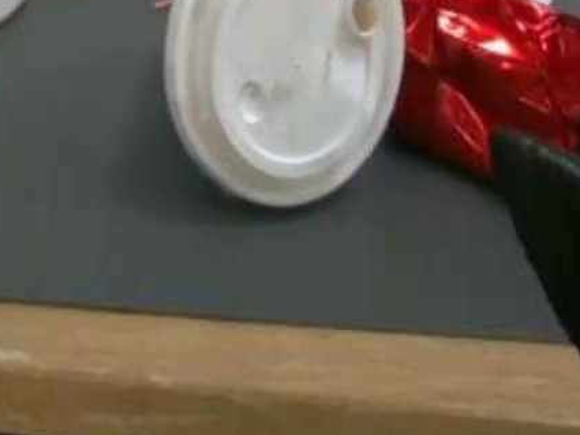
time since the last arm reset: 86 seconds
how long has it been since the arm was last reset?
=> 86 seconds
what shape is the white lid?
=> it's round, like a flat disc with a raised rim.
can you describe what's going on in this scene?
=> a white plastic cup lid faces the camera on a dark grey surface, with something shiny and red beside it. a light wooden edge runs along the bottom, and a black gripper finger pokes in from the right.
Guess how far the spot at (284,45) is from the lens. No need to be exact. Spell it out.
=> Twenty-three centimetres
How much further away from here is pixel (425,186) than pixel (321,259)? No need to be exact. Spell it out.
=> Four centimetres
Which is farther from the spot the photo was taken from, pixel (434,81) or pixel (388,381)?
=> Pixel (434,81)
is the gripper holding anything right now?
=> doesn't look like it
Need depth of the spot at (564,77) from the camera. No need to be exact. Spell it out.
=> Twenty-seven centimetres
